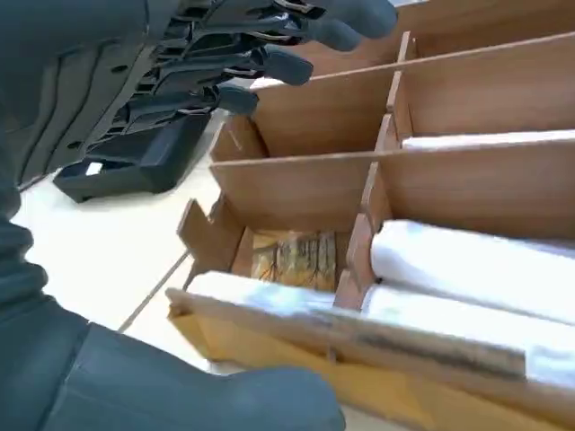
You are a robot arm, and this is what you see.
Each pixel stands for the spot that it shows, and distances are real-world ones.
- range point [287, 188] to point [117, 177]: 0.292 m
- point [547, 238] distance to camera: 0.164 m
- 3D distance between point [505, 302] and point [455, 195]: 0.048 m
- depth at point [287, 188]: 0.205 m
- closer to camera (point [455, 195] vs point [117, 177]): point [455, 195]
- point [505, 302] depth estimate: 0.142 m
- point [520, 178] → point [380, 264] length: 0.065 m
